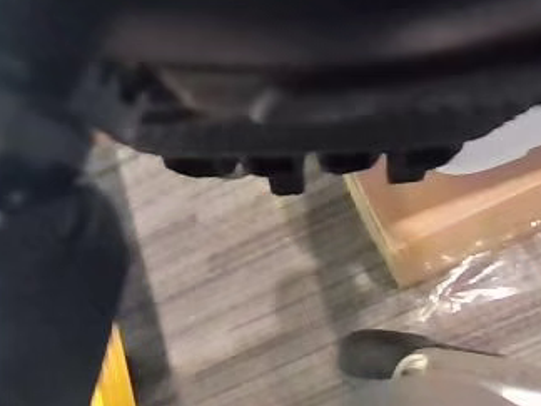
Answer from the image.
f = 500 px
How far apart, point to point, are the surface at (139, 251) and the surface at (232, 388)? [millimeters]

236 mm

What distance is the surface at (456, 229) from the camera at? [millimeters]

463 mm

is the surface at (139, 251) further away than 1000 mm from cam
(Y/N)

N

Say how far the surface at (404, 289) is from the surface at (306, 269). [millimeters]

126 mm

